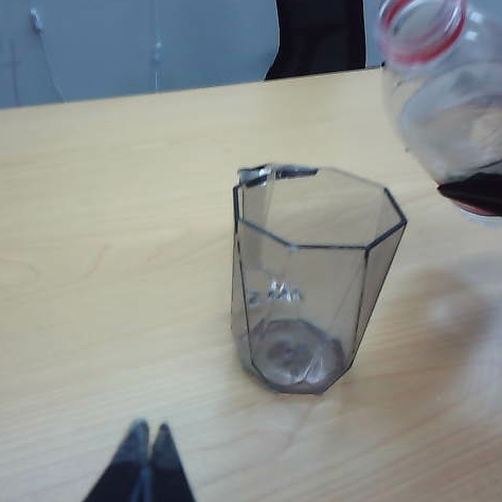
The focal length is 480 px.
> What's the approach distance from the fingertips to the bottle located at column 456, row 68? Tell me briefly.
Estimated 14.8 cm.
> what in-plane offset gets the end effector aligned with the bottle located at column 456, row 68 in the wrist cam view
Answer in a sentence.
Move 11.5 cm to the right and 4.8 cm up.
